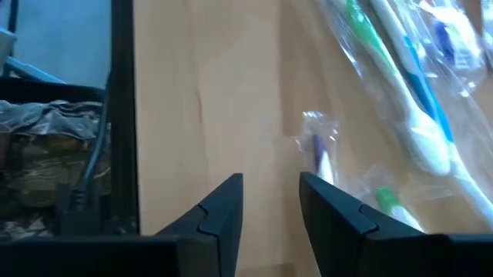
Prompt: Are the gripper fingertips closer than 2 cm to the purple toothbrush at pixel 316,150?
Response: no

